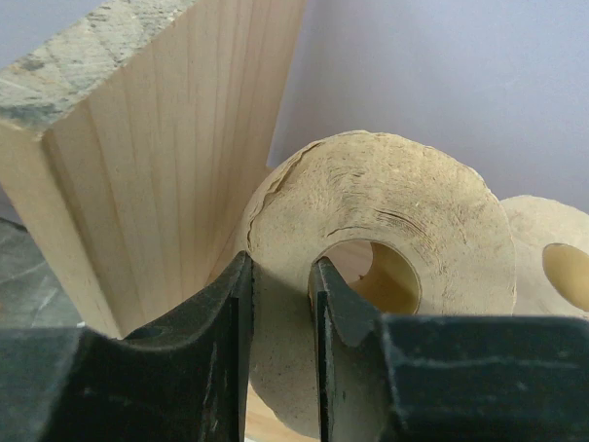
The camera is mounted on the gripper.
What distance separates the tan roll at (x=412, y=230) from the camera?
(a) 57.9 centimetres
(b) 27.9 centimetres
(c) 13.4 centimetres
c
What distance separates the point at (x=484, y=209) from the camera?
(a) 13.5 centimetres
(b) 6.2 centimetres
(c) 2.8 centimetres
a
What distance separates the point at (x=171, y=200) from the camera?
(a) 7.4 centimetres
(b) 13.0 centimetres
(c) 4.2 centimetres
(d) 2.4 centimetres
b
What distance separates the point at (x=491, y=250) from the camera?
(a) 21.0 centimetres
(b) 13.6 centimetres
b
